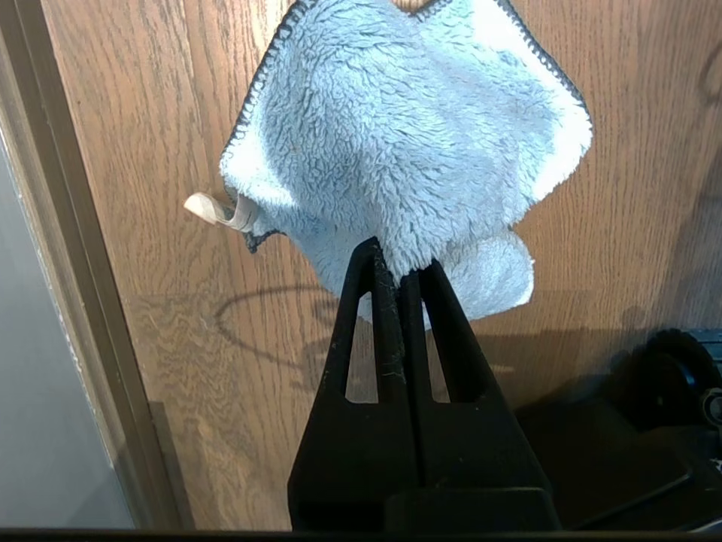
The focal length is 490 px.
Q: How far from the camera would you say the fluffy pale blue cloth near (410, 135) is in inches?
A: 4.9
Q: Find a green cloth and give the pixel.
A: can't see any green cloth
